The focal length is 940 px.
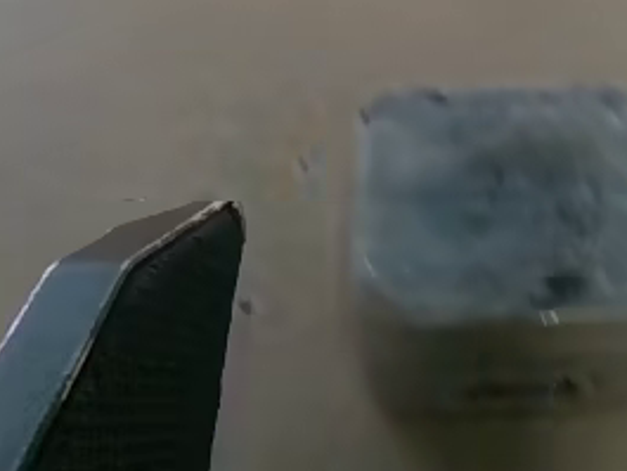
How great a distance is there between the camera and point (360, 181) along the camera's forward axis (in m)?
0.12

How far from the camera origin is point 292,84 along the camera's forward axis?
0.520ft

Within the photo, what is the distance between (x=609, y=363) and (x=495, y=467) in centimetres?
1.8

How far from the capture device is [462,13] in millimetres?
166

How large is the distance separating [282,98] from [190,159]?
1.9 centimetres

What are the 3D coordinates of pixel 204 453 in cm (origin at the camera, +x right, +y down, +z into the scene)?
(-0.9, 2.0, 8.9)

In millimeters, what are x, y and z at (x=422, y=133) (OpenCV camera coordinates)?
(14, -13, 121)

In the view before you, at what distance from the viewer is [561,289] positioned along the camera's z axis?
0.10 metres

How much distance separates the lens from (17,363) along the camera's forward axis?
0.07 meters

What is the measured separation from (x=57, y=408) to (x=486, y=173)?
66mm

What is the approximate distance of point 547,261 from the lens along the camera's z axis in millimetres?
107

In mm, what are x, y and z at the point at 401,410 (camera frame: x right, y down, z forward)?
(11, 21, 117)

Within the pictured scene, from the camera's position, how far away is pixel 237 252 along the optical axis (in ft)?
0.34

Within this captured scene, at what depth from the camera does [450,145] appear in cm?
11.9

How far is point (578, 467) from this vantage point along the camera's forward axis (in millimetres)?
109
